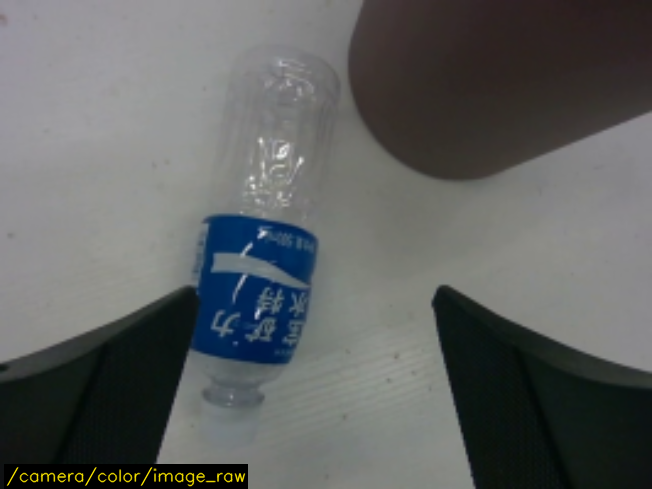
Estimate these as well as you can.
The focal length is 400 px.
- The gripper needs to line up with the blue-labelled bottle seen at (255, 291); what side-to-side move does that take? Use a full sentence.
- The horizontal offset in the image from the tool tip to the blue-labelled bottle seen at (255, 291) is 2.8 centimeters to the left.
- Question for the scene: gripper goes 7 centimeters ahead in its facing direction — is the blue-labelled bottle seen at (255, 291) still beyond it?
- No.
